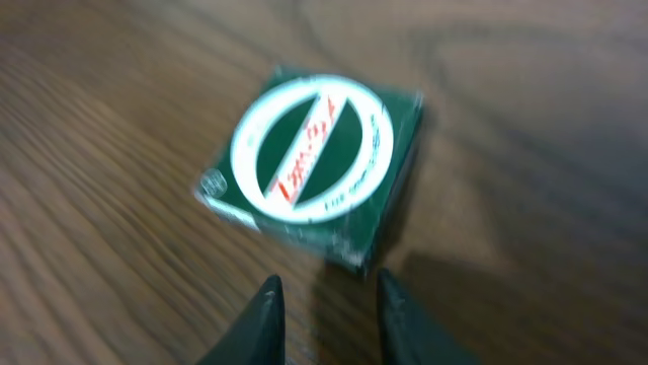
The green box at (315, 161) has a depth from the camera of 109 millimetres.
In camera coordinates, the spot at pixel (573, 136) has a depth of 126 millimetres.
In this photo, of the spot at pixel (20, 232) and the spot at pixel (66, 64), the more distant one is the spot at pixel (66, 64).
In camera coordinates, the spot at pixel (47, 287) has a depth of 134 millimetres.
